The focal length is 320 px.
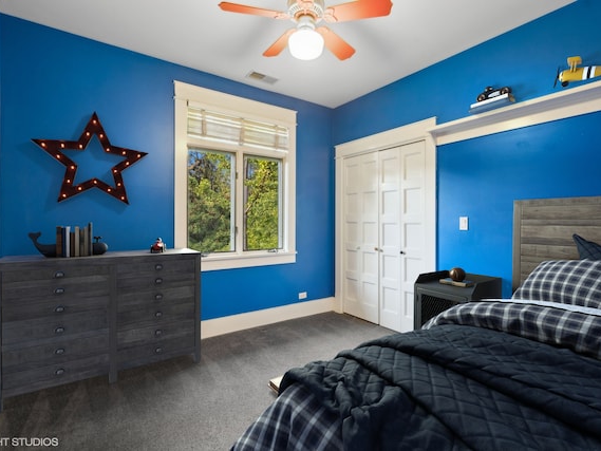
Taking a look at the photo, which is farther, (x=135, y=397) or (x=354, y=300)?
(x=354, y=300)

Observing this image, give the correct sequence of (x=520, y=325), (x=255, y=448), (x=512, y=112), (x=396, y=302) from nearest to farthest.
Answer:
(x=255, y=448) < (x=520, y=325) < (x=512, y=112) < (x=396, y=302)

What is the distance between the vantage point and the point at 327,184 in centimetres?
426

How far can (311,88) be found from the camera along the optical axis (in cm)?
365

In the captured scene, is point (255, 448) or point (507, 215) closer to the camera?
point (255, 448)

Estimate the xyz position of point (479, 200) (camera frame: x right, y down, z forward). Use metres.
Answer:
(1.59, -0.22, 2.78)

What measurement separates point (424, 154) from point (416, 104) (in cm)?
55

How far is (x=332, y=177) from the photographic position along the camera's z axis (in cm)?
427

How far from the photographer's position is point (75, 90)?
2682mm

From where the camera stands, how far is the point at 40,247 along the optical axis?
2.28 metres

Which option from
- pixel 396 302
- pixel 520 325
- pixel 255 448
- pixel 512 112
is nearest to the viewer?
pixel 255 448

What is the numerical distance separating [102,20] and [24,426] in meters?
2.82

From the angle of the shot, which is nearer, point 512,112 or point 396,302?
point 512,112

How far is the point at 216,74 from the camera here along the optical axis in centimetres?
334

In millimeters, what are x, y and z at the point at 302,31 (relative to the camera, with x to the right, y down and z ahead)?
(14, -1130, 1847)

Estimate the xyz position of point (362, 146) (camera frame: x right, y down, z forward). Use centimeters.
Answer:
(76, -96, 383)

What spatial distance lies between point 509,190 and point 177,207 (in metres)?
2.97

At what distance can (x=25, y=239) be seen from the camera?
2.53 meters

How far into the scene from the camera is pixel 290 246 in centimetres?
392

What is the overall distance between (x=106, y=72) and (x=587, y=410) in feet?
11.9

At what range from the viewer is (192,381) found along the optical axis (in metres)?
2.41

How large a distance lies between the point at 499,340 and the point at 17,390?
2.80 metres

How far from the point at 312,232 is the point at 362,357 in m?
2.94
